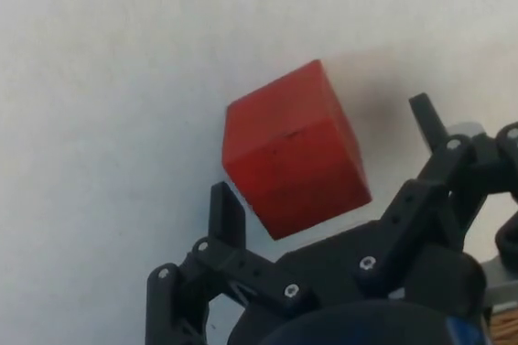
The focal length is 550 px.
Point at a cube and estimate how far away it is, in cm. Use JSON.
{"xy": [294, 149], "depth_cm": 22.2}
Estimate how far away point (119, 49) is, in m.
0.25
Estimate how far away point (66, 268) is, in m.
0.34
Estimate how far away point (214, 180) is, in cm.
29.4
